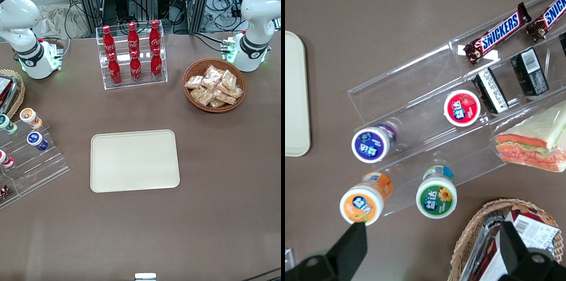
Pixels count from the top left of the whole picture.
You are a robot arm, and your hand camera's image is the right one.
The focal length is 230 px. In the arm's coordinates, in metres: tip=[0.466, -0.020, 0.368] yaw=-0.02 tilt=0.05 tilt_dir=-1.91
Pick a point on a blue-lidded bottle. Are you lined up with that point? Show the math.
Blue-lidded bottle: at (371, 144)
Going straight down, the gripper lands at: (448, 138)
Offset right in the picture ~ -0.114 m
Offset up in the picture ~ 0.020 m (measured in the arm's xy plane; from this camera angle, the point appears below the landing spot)
Picture right, in the arm's axes = (cos(yaw), sin(yaw)) = (cos(-0.02), sin(-0.02)) = (1.000, -0.020)
Picture up, in the arm's axes = (-sin(yaw), cos(yaw)) = (0.020, 1.000)
Move = offset right * picture right + offset up * picture up = -0.114 * (1.000, -0.020) + 0.020 * (0.020, 1.000) = (-0.114, 0.022) m
New position = tip + move = (0.466, -0.020) + (-0.114, 0.022) = (0.352, 0.002) m
Length of the move = sqrt((-0.114)**2 + 0.022**2) = 0.116 m
Lined up (within 0.02 m)? 0.116 >= 0.02, so no
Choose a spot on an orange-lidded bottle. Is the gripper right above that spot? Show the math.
Orange-lidded bottle: at (362, 205)
Going straight down, the gripper lands at: (448, 138)
Offset right in the picture ~ -0.111 m
Offset up in the picture ~ -0.052 m
Picture right, in the arm's axes = (cos(yaw), sin(yaw)) = (cos(-0.02), sin(-0.02)) = (1.000, -0.020)
Picture up, in the arm's axes = (-sin(yaw), cos(yaw)) = (0.020, 1.000)
Move = offset right * picture right + offset up * picture up = -0.111 * (1.000, -0.020) + (-0.052) * (0.020, 1.000) = (-0.112, -0.050) m
New position = tip + move = (0.466, -0.020) + (-0.112, -0.050) = (0.354, -0.070) m
Length of the move = sqrt((-0.112)**2 + (-0.050)**2) = 0.123 m
Lined up (within 0.02 m)? 0.123 >= 0.02, so no
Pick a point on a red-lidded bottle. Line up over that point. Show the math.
Red-lidded bottle: at (463, 108)
Going straight down, the gripper lands at: (448, 138)
Offset right in the picture ~ 0.028 m
Offset up in the picture ~ 0.072 m
Picture right, in the arm's axes = (cos(yaw), sin(yaw)) = (cos(-0.02), sin(-0.02)) = (1.000, -0.020)
Picture up, in the arm's axes = (-sin(yaw), cos(yaw)) = (0.020, 1.000)
Move = offset right * picture right + offset up * picture up = 0.028 * (1.000, -0.020) + 0.072 * (0.020, 1.000) = (0.029, 0.071) m
New position = tip + move = (0.466, -0.020) + (0.029, 0.071) = (0.495, 0.051) m
Length of the move = sqrt(0.029**2 + 0.071**2) = 0.077 m
Lined up already (within 0.02 m)? 0.077 >= 0.02, so no
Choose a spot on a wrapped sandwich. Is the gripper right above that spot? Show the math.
Wrapped sandwich: at (542, 139)
Going straight down, the gripper lands at: (448, 138)
Offset right in the picture ~ 0.118 m
Offset up in the picture ~ 0.035 m
Picture right, in the arm's axes = (cos(yaw), sin(yaw)) = (cos(-0.02), sin(-0.02)) = (1.000, -0.020)
Picture up, in the arm's axes = (-sin(yaw), cos(yaw)) = (0.020, 1.000)
Move = offset right * picture right + offset up * picture up = 0.118 * (1.000, -0.020) + 0.035 * (0.020, 1.000) = (0.119, 0.033) m
New position = tip + move = (0.466, -0.020) + (0.119, 0.033) = (0.585, 0.013) m
Length of the move = sqrt(0.119**2 + 0.033**2) = 0.123 m
Lined up (within 0.02 m)? 0.123 >= 0.02, so no
